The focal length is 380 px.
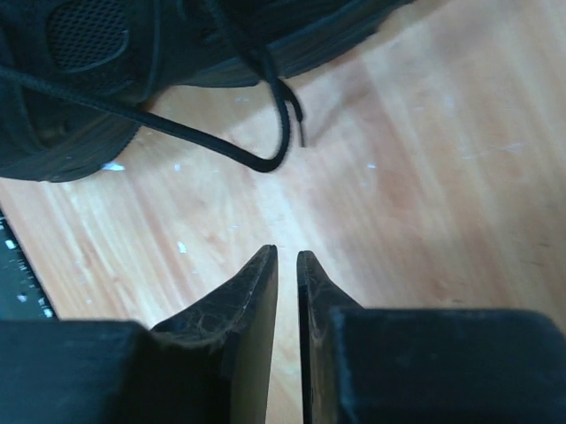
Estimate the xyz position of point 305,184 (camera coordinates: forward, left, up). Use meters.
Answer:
(0.182, -0.011, 0.013)

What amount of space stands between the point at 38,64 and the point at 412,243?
153 mm

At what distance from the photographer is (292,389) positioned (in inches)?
8.39

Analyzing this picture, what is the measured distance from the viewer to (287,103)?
0.176 metres

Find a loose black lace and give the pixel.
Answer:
[195, 132]

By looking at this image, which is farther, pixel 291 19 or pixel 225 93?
pixel 225 93

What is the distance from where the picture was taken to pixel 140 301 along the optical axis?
247mm

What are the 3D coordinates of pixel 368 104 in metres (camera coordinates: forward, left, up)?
(0.161, -0.037, 0.046)

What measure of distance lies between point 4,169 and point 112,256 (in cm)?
8.5

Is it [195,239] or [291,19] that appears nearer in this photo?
[291,19]

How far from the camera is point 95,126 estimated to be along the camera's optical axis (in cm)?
17.2

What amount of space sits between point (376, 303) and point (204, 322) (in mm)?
121

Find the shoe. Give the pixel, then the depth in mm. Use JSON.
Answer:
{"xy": [36, 79], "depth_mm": 121}

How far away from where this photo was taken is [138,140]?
21.8cm

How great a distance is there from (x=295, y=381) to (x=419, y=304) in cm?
8.5

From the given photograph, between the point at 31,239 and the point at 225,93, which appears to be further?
the point at 31,239

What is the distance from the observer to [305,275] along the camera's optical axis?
110 mm

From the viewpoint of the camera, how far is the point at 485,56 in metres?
0.139

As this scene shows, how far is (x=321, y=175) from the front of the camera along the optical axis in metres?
0.177
